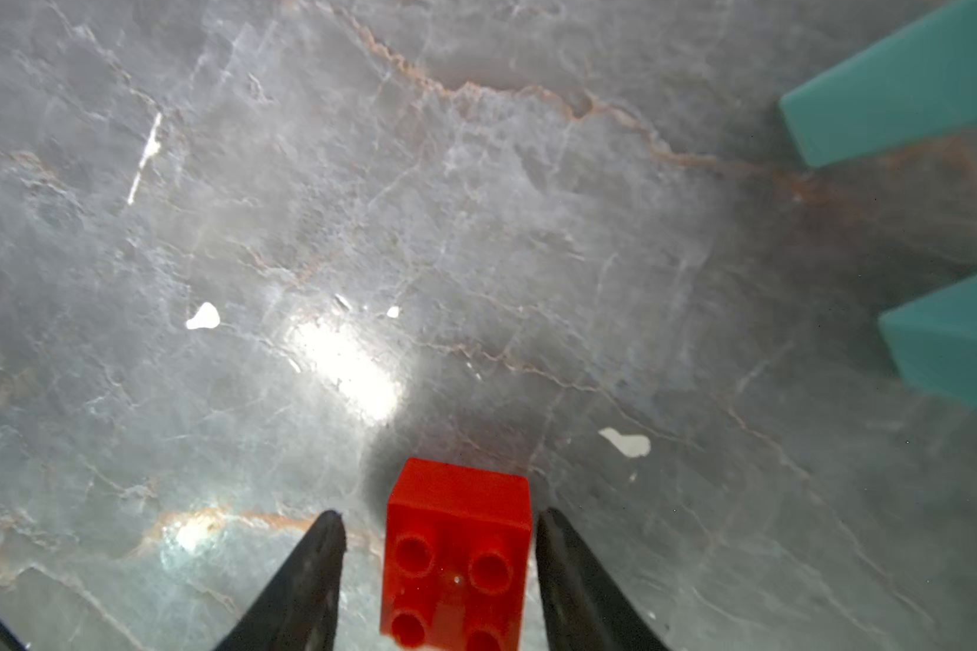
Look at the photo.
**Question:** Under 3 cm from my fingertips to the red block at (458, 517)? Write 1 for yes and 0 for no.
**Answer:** 1

